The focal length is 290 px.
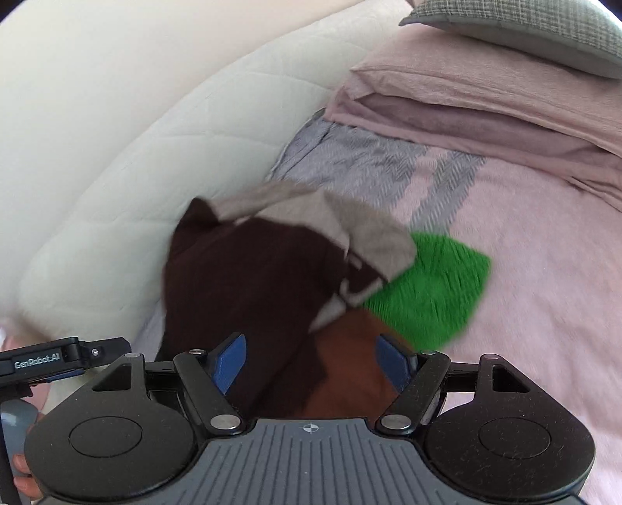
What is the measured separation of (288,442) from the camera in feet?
0.170

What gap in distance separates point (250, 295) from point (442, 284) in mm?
204

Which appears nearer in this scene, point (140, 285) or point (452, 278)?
point (452, 278)

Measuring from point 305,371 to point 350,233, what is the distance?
0.160m

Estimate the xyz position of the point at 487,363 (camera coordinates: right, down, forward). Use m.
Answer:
(0.058, 0.031, 0.079)

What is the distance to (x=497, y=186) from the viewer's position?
0.346 m

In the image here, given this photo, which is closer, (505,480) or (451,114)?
(505,480)

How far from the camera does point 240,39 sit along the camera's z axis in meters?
0.577

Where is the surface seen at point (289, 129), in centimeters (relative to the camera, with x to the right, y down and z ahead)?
(-5.0, -29.3, 55.9)

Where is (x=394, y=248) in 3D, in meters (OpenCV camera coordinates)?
(0.090, -0.023, 0.311)

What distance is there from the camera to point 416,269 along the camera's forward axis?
0.309 m

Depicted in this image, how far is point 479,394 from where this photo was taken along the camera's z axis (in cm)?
6.3

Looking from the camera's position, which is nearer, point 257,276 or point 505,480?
point 505,480

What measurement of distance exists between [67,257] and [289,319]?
1.460 ft

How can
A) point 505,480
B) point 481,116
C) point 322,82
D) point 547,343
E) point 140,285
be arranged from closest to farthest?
1. point 505,480
2. point 547,343
3. point 481,116
4. point 140,285
5. point 322,82

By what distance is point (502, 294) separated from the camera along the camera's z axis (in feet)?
0.910

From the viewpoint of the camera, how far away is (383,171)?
453 millimetres

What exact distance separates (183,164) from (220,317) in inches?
13.25

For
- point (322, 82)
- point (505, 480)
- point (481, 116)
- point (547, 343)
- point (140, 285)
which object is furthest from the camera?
point (322, 82)

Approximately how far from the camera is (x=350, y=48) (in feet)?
1.914

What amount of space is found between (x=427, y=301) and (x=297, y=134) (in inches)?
17.98

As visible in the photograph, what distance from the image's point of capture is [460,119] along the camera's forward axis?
385 mm

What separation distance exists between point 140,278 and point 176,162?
0.731ft
